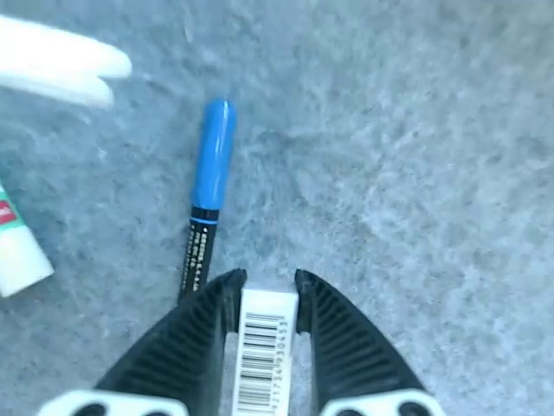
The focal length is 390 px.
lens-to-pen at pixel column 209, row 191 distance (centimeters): 15.5
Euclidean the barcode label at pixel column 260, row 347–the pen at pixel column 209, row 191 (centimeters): 6.5
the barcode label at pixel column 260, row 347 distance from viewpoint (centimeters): 11.8
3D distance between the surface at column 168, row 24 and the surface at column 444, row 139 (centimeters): 12.0
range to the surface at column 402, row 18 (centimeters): 15.3
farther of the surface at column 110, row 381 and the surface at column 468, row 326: surface at column 468, row 326
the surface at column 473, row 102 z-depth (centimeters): 16.0
